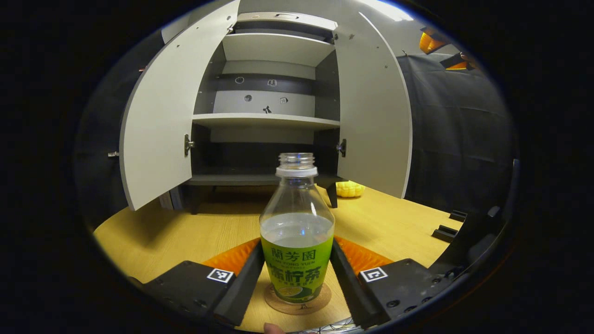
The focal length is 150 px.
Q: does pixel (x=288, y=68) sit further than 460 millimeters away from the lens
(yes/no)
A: Yes
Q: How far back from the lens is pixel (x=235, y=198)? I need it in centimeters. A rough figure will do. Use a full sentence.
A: In camera coordinates, pixel (x=235, y=198) has a depth of 55 centimeters.
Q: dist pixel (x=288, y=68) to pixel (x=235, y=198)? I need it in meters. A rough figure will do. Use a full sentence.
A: Taking depth into account, pixel (x=288, y=68) and pixel (x=235, y=198) are 0.79 meters apart.
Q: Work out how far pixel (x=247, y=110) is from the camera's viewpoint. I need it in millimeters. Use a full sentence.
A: The estimated depth of pixel (x=247, y=110) from the camera is 621 millimeters.
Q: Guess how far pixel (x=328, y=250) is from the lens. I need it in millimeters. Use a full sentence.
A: Pixel (x=328, y=250) is at a depth of 106 millimeters.
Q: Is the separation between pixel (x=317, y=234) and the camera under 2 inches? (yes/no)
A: No
